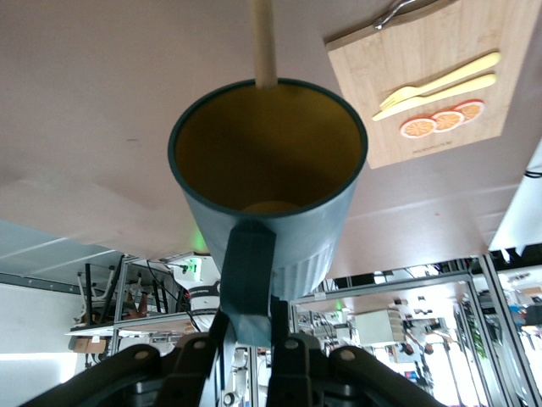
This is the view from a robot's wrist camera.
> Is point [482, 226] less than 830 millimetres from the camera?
Nope.
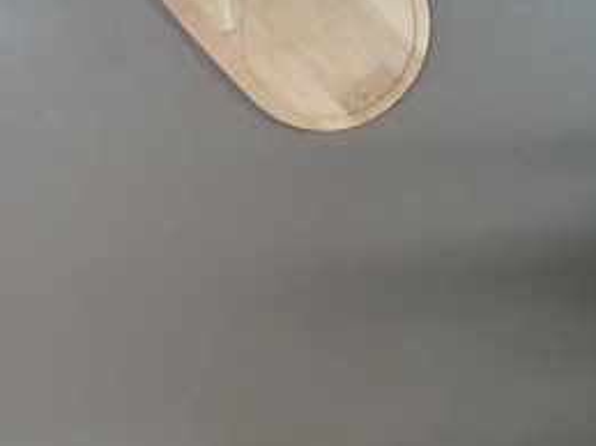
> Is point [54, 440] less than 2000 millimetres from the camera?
Yep.
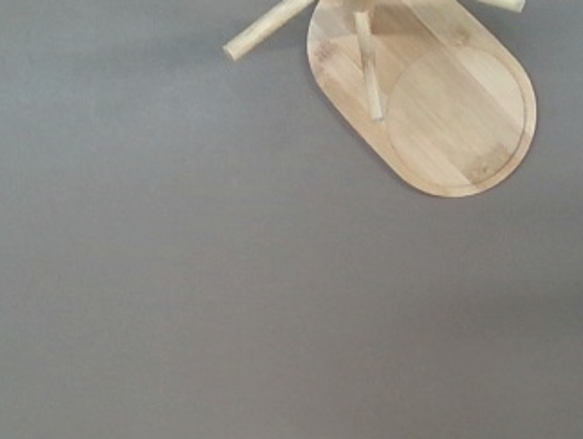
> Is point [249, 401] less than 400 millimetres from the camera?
Nope.
